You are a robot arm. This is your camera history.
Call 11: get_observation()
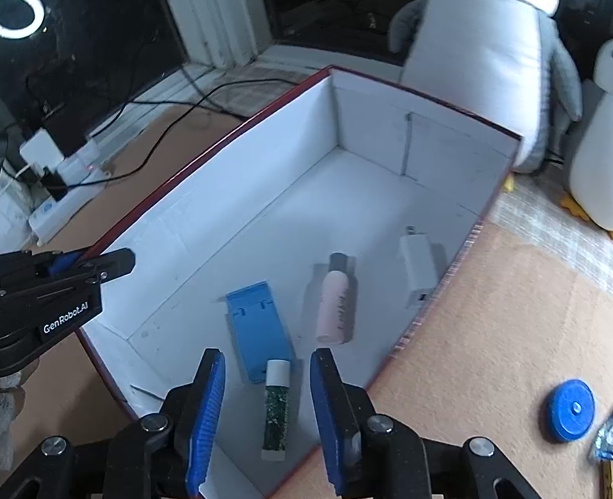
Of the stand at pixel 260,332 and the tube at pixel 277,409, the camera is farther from the stand.
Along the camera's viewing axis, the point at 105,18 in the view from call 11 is 365 millimeters out.
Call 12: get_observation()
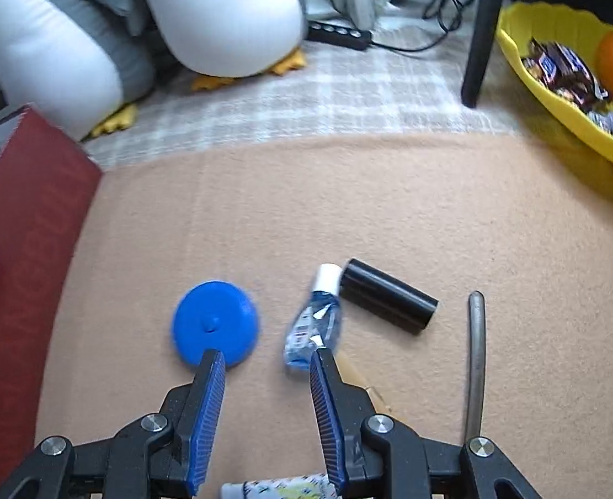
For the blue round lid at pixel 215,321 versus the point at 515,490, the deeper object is the blue round lid at pixel 215,321.
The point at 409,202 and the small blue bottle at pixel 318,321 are 95 millimeters apart.
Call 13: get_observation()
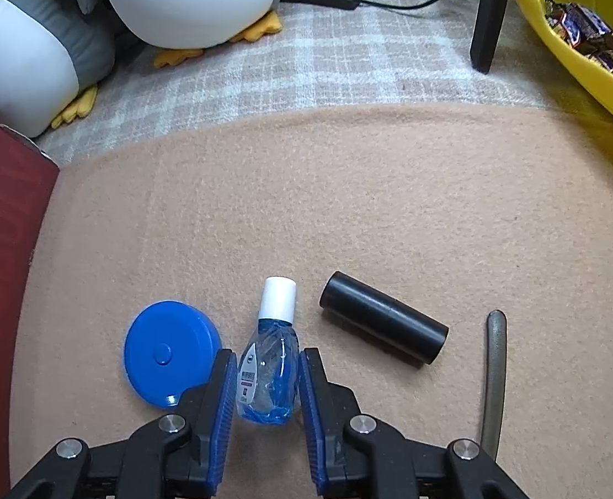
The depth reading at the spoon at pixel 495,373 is 120 millimeters.
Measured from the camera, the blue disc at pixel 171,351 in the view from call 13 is 137 millimeters away.
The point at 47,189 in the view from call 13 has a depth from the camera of 204 millimeters.
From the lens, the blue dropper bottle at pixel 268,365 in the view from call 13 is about 114 millimeters away.
